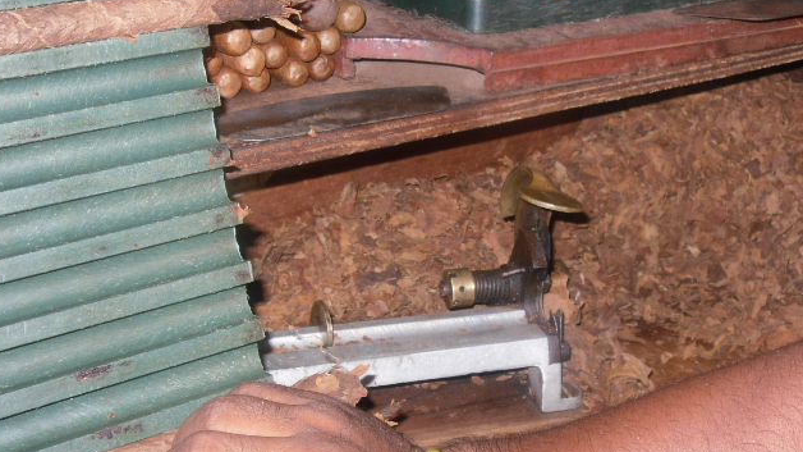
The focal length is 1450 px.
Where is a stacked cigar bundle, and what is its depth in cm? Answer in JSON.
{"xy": [283, 46], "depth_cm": 71.8}
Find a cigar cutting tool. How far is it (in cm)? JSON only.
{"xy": [469, 324], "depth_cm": 74.5}
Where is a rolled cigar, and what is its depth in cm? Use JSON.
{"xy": [77, 22], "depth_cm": 52.6}
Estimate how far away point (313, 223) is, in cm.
83.7
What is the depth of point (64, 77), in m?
0.53
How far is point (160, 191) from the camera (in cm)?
55.8
